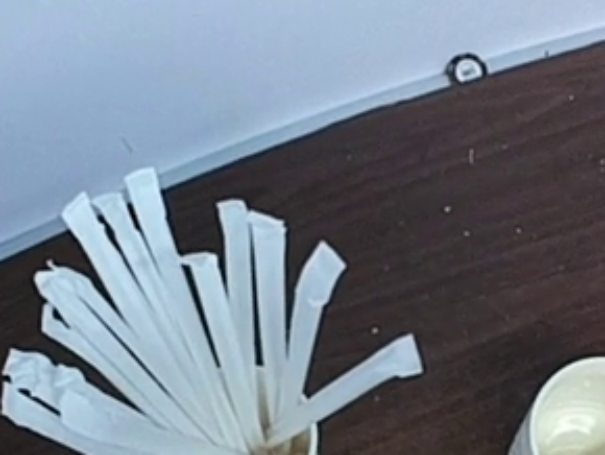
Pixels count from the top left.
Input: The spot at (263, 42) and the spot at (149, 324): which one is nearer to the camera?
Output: spot at (149, 324)
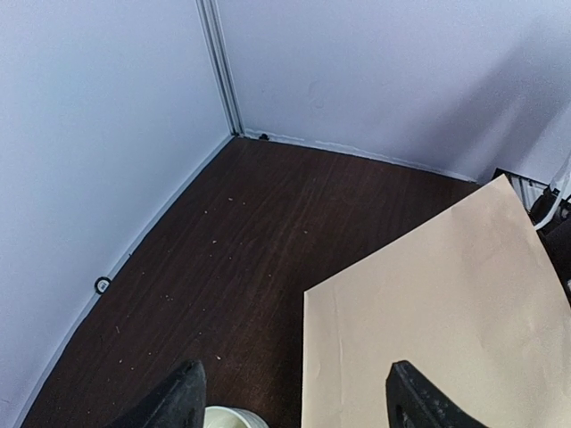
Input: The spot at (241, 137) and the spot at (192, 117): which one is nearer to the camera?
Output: spot at (192, 117)
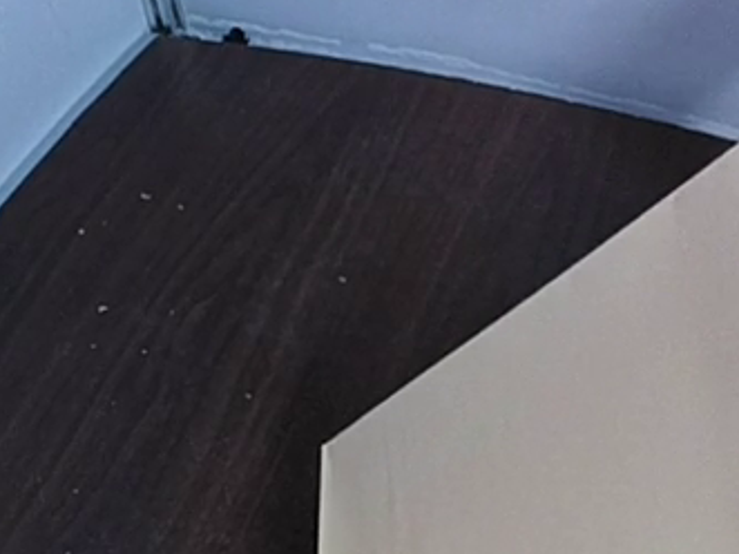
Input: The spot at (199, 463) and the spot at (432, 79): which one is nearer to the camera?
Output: spot at (199, 463)
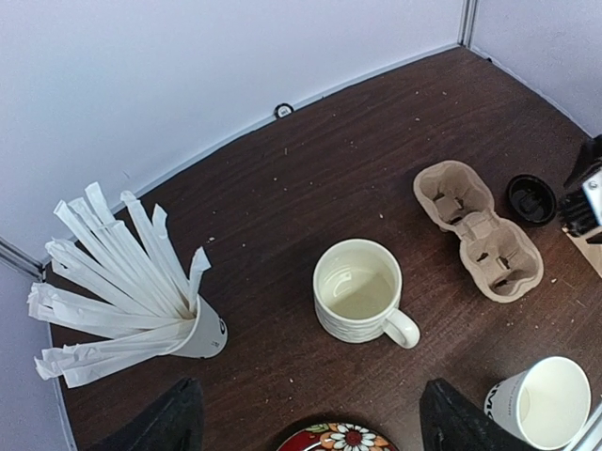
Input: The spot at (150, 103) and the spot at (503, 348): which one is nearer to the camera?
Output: spot at (503, 348)
